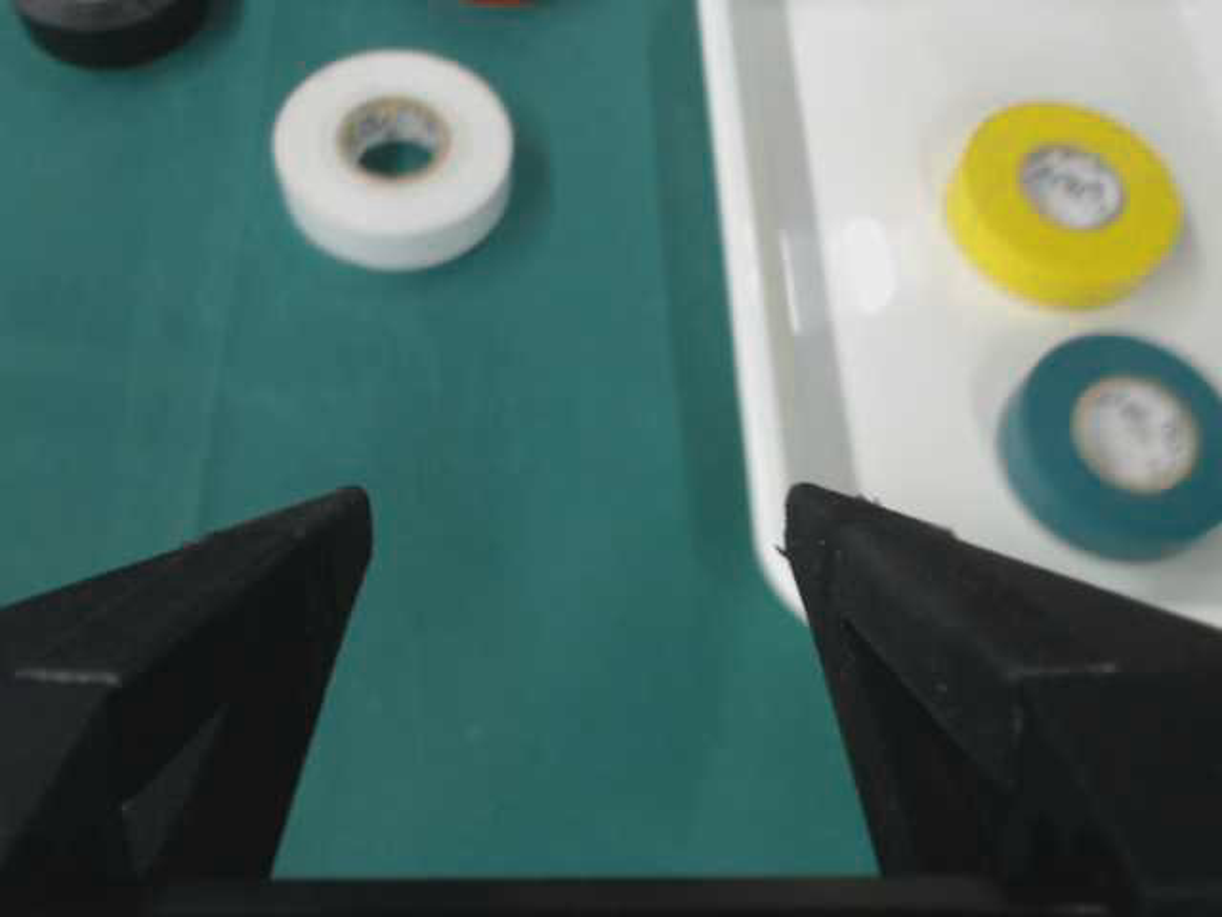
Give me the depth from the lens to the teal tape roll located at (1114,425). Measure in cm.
About 37.8 cm.
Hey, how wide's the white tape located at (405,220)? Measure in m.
About 0.073 m.
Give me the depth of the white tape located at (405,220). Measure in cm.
About 38.1 cm.
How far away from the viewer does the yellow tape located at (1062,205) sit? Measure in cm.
About 40.3 cm.
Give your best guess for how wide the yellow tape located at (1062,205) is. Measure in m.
About 0.071 m.
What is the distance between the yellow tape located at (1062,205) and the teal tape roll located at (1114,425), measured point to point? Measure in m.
About 0.077 m.
